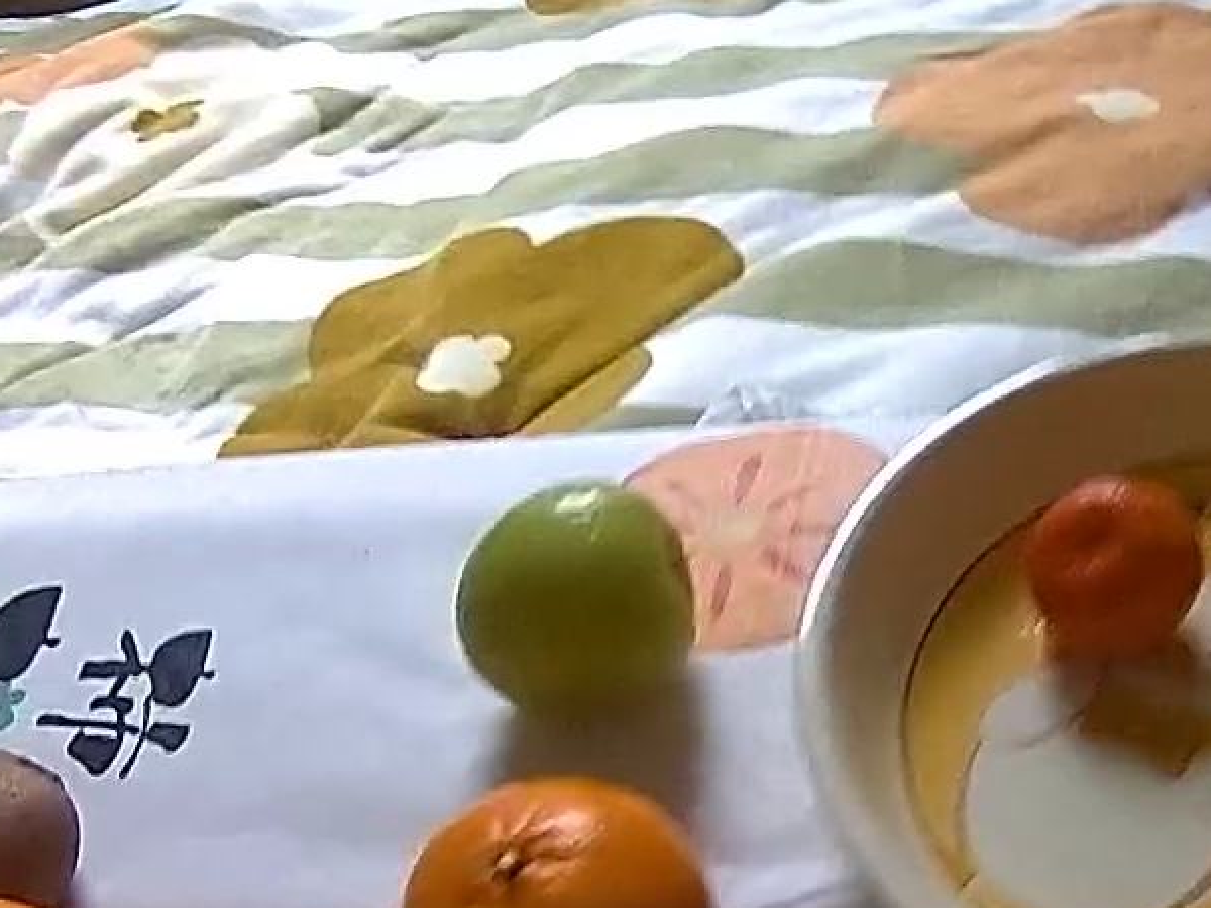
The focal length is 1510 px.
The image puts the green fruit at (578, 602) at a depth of 0.331 m.
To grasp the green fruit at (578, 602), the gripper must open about 0.054 m.
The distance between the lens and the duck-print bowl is 0.300 m.
